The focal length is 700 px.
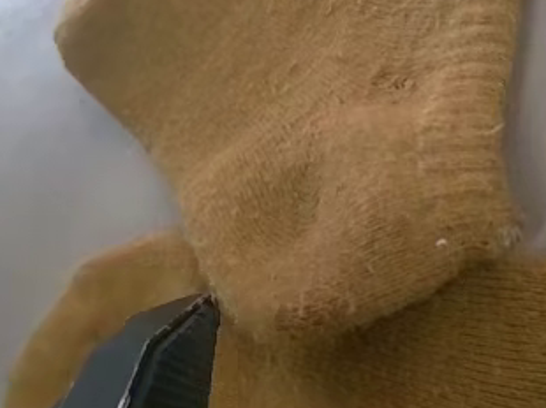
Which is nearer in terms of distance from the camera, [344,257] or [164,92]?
[344,257]

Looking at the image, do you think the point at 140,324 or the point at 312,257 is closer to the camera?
the point at 140,324

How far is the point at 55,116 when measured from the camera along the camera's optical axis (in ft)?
0.732

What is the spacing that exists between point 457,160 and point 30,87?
18.0 cm

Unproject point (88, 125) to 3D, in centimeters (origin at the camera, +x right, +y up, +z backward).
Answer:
(-5.3, 2.3, -21.1)

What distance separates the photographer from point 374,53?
125 millimetres

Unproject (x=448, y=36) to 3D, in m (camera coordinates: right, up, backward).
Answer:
(0.029, 0.028, -0.115)

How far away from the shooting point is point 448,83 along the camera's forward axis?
109 millimetres

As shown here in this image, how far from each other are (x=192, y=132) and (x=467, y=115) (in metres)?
0.070

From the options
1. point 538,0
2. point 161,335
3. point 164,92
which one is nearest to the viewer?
point 161,335

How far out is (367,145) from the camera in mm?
109

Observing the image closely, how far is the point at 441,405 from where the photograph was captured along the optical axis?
9.9cm

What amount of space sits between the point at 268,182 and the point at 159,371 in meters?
0.052

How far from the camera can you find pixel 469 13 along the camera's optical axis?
4.52 inches

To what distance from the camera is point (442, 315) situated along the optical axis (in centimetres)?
10.3

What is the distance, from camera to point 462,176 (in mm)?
98

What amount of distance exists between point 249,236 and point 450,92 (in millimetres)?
41
